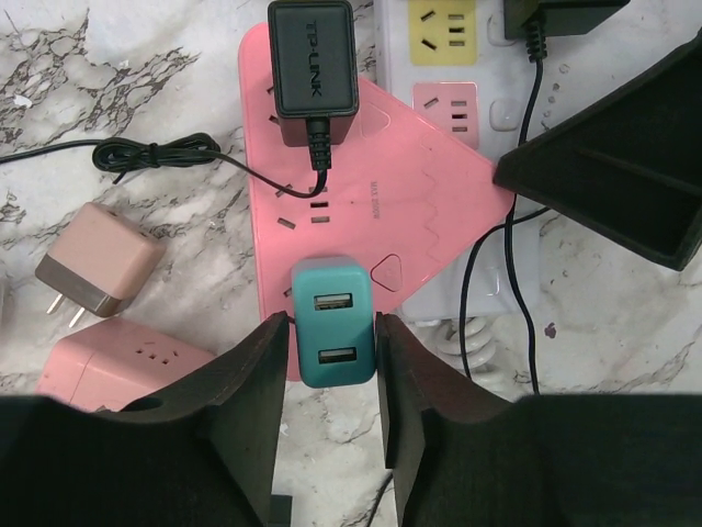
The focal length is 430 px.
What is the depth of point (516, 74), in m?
0.216
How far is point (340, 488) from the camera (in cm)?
25.7
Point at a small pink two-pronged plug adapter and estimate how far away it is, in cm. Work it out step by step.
Pixel: (103, 258)
Edge pixels: (72, 300), (129, 221)
Span in the image = √((129 - 72)² + (300 - 221)²) = 97 px
True span ≈ 4.7 cm
Distance = focal length × true span / span in the image = 430 × 4.7 / 97 = 20.8 cm
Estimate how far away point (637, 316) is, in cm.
26.8
